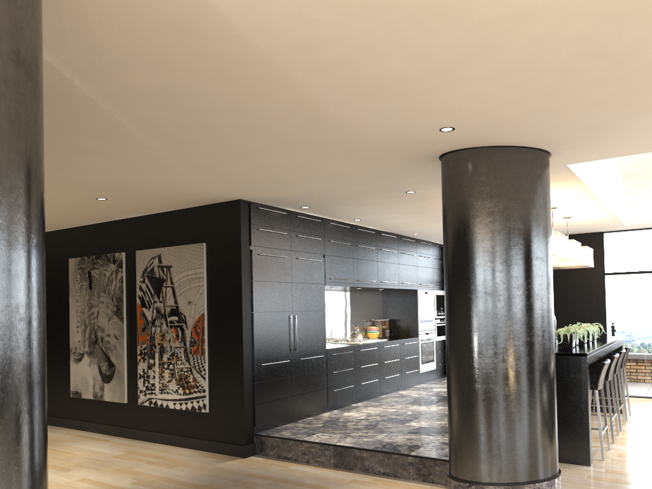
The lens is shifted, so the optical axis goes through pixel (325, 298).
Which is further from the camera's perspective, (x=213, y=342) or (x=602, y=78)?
(x=213, y=342)

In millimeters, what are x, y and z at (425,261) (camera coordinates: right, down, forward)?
(1749, -653, 9928)

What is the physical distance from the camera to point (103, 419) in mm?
7242

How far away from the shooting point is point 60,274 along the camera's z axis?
7.79 meters

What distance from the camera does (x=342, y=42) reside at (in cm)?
252

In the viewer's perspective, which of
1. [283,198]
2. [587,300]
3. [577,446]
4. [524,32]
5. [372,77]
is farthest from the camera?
[587,300]

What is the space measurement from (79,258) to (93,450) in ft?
8.50

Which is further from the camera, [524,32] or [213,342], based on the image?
[213,342]

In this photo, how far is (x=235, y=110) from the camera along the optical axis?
11.0 ft

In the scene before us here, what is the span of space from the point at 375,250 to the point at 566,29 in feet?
19.6

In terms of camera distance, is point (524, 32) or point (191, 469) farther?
point (191, 469)

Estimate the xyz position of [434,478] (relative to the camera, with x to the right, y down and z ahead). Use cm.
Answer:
(95, 157, 490)

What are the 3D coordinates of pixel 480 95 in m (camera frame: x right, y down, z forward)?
(0.88, -1.15, 3.19)

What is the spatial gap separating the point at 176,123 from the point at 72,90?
68 cm

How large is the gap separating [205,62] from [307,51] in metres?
0.50

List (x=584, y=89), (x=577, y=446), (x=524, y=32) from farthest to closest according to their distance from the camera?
(x=577, y=446) → (x=584, y=89) → (x=524, y=32)

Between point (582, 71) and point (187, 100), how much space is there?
2.12 m

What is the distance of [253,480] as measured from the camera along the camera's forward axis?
512cm

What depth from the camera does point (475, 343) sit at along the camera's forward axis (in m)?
4.22

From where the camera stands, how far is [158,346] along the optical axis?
6.62 meters

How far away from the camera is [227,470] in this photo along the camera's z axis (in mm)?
5440

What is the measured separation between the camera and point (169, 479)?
521cm

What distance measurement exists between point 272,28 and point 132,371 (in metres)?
5.42
